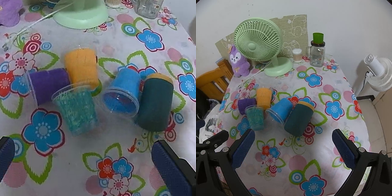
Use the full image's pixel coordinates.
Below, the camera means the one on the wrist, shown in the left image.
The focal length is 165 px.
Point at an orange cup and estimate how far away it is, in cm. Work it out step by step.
Pixel: (82, 68)
Opposite edges: (66, 70), (97, 67)
Apparent size = √((97 − 66)² + (70 − 67)²) = 31 px
True size ≈ 6.3 cm
Distance = focal length × true size / apparent size = 165 × 6.3 / 31 = 33.5 cm
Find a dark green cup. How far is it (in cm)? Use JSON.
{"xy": [155, 103], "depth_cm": 28.7}
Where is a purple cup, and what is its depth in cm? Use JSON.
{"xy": [48, 87], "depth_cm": 28.9}
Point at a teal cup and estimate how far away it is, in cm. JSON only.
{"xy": [77, 110], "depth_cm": 27.3}
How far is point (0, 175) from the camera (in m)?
0.084
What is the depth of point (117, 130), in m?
0.315
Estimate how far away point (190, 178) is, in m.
0.062
